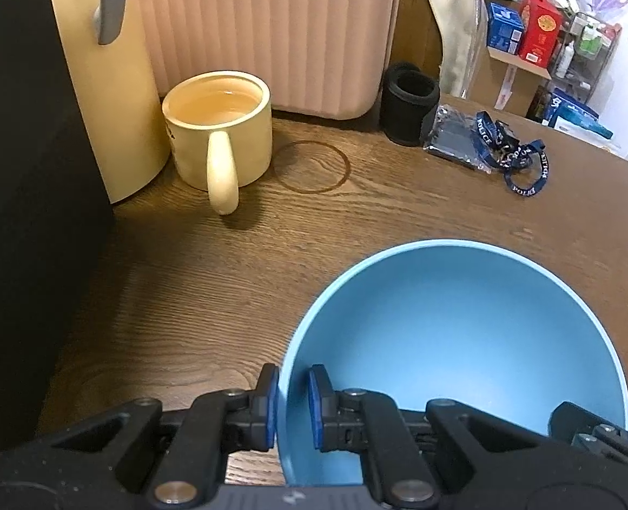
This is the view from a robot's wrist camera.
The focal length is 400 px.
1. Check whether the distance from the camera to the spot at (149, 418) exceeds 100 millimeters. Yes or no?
no
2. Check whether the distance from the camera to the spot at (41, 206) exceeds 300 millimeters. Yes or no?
no
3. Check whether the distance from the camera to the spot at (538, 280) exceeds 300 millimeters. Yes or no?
no
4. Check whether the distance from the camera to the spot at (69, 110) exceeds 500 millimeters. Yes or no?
no
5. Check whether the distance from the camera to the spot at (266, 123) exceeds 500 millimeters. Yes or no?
no
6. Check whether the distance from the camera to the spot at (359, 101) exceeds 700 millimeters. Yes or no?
no
